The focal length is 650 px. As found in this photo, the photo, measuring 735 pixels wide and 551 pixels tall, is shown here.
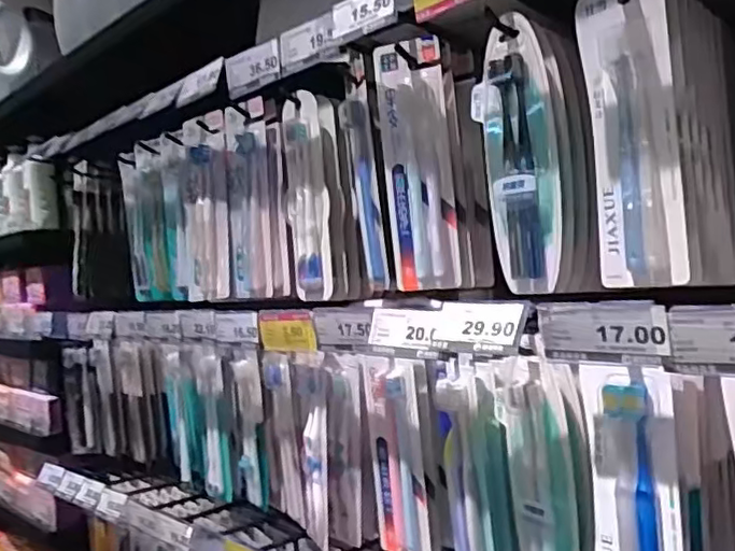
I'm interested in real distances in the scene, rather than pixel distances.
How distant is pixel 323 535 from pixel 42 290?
0.854m

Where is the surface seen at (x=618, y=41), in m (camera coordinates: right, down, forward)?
(0.192, -0.179, 0.498)

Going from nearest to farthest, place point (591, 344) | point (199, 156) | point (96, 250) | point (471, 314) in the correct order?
point (591, 344)
point (471, 314)
point (199, 156)
point (96, 250)

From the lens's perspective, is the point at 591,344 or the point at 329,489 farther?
the point at 329,489

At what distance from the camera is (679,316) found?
0.406m

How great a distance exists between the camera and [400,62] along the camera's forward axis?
2.017 ft

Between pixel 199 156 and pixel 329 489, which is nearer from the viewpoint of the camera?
pixel 329 489

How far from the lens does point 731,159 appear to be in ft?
1.831

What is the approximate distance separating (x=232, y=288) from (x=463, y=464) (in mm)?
376

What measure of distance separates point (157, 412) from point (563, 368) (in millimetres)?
809

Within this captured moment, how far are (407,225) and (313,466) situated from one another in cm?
27.7

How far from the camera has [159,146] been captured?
940mm

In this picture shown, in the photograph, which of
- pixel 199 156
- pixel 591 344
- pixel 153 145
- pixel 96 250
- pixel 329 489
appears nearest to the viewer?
pixel 591 344

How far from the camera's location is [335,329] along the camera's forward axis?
24.55 inches

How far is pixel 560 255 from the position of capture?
1.788ft

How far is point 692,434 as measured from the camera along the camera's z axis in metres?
0.487

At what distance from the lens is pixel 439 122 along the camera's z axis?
0.606m

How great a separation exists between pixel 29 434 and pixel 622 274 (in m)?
1.138

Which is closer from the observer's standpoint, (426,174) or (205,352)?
(426,174)

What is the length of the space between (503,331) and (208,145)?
1.708ft

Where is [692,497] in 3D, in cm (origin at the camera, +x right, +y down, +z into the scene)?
(24.1, 16.5, 48.3)

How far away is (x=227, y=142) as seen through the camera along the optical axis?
83.0 cm

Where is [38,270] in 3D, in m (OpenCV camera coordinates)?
(-0.628, -0.009, 1.240)
